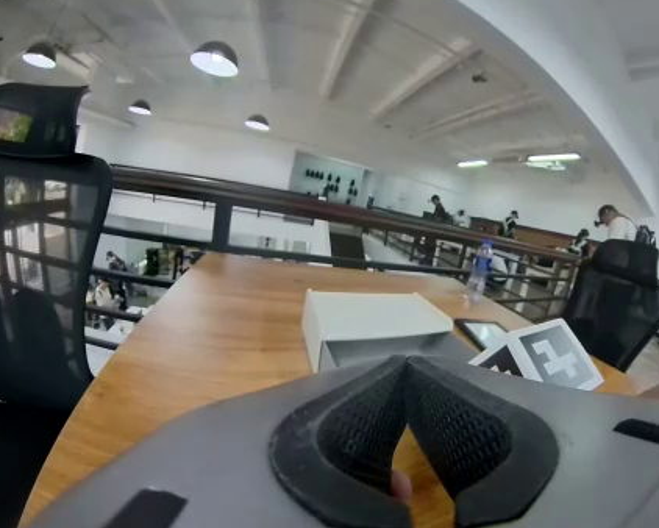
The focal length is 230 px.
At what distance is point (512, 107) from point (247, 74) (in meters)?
5.533

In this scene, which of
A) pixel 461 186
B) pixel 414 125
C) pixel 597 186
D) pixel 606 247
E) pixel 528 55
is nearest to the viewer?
pixel 606 247

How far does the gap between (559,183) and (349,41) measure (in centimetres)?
534.9

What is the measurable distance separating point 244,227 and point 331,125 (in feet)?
10.681

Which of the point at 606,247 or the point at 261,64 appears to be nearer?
the point at 606,247

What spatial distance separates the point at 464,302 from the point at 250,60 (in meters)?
5.668

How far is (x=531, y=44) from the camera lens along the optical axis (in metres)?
0.703

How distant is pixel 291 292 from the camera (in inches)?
24.14

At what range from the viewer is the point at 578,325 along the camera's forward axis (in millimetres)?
680

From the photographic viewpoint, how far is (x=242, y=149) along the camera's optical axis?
554.7 cm

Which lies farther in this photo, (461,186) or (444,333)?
(461,186)

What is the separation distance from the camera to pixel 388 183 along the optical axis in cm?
586.6

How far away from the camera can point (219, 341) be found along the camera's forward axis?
15.17 inches

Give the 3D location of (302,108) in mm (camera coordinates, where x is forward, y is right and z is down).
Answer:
(5133, -838, -3715)

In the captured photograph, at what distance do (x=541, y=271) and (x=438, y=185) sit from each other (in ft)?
15.581

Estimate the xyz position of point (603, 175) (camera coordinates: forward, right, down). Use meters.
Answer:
(2.483, 5.468, -1.740)

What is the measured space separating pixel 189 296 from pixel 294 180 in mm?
5833

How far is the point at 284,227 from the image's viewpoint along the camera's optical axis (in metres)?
5.835

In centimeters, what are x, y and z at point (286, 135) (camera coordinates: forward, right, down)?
(544.0, -118.5, -312.2)

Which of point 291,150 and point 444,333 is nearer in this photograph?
point 444,333

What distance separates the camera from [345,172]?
5943 mm

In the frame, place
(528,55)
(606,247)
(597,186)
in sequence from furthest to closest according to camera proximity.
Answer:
(597,186)
(528,55)
(606,247)

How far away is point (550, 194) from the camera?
3673mm
